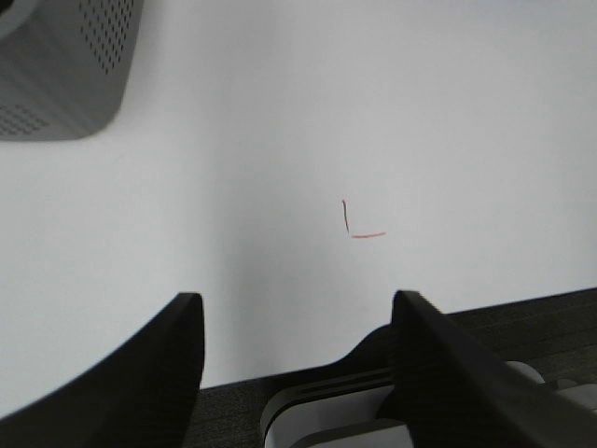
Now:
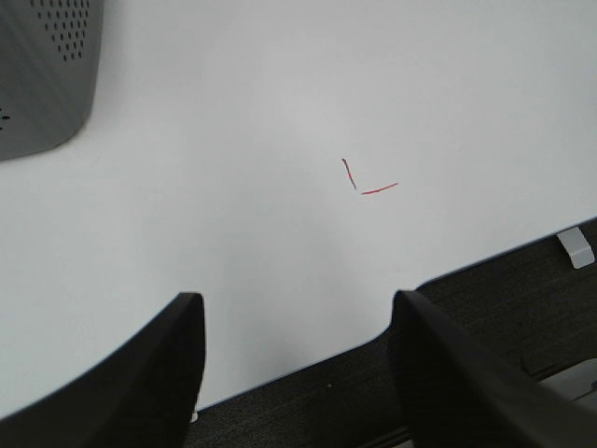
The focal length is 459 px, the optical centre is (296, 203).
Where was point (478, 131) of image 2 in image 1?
[467, 197]
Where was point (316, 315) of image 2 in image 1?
[291, 337]
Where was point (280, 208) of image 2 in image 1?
[278, 236]
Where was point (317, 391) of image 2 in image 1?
hidden
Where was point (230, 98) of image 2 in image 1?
[253, 118]
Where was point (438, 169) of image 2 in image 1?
[424, 226]
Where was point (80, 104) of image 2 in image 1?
[113, 103]
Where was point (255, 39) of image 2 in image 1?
[286, 61]
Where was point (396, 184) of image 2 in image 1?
[384, 233]
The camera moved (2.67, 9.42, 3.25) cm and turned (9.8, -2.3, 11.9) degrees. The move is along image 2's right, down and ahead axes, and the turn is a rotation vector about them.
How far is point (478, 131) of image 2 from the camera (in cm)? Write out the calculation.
Match in image 1: (467, 197)
Lens distortion: small
Without the rotation = (467, 197) rotated by (-9.8, 2.3, -11.9) degrees = (492, 238)
Disparity in y = 238 - 131 = 107 px
Pixels from centre = 238 - 203 = 35 px
Depth = (focal length * move down - pixels from centre * move ahead) / disparity = (459 * 9.42 - 35 * 3.25) / 107 = (4323.78 - 113.75) / 107 = 4210.03 / 107 = 39.3 cm
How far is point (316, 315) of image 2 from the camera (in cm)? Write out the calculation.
Match in image 1: (291, 337)
Lens distortion: small
Without the rotation = (291, 337) rotated by (-9.8, 2.3, -11.9) degrees = (348, 423)
Disparity in y = 423 - 315 = 108 px
Pixels from centre = 423 - 203 = 220 px
Depth = (focal length * move down - pixels from centre * move ahead) / disparity = (459 * 9.42 - 220 * 3.25) / 108 = (4323.78 - 715) / 108 = 3608.78 / 108 = 33.4 cm
